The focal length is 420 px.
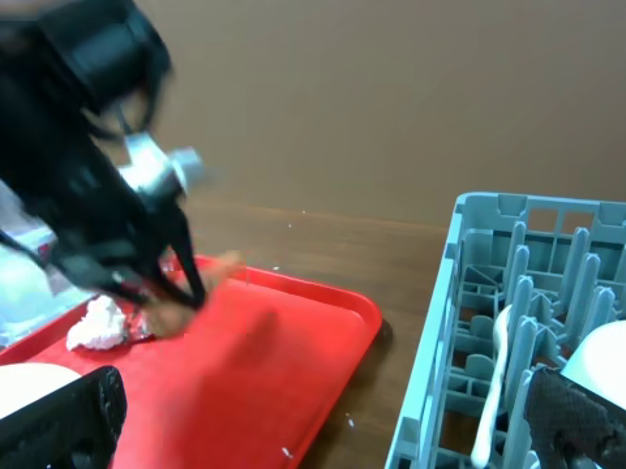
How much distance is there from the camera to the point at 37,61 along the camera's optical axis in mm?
234

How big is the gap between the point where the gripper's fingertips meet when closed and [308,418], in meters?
0.25

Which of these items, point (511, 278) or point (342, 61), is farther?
point (342, 61)

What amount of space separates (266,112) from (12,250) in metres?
0.39

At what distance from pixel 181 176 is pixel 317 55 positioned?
0.35m

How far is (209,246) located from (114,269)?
324 mm

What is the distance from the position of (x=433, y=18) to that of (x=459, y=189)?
8.89 inches

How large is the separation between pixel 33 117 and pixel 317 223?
17.87 inches

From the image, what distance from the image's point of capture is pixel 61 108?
0.803 feet

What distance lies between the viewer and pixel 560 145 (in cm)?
52.3

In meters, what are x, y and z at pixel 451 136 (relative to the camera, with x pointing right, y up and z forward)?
(0.189, 0.134, 0.568)

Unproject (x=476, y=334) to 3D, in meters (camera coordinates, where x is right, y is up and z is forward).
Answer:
(0.144, -0.088, 0.367)

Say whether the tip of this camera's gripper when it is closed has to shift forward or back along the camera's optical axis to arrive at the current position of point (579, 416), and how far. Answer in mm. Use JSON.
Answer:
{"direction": "back", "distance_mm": 20}

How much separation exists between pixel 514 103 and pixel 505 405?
1.276 ft

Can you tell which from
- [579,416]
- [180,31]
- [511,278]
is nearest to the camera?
[579,416]

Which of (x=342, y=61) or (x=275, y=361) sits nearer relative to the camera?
(x=275, y=361)

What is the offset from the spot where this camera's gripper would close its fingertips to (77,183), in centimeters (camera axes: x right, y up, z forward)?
(-14.0, 6.5, 15.5)

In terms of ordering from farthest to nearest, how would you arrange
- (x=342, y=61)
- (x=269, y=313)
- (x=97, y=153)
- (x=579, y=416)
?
(x=342, y=61)
(x=269, y=313)
(x=97, y=153)
(x=579, y=416)

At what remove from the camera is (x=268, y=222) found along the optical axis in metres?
0.67

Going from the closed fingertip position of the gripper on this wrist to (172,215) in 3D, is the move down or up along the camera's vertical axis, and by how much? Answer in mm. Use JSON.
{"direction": "up", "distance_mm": 48}

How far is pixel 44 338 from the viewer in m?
0.42

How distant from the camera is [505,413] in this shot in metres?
0.28

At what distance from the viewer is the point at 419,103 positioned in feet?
1.86

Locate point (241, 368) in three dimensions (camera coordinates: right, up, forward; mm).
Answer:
(-62, -117, 372)

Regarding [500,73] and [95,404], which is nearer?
[95,404]

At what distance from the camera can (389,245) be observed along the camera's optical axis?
0.57m

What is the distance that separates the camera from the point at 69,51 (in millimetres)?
240
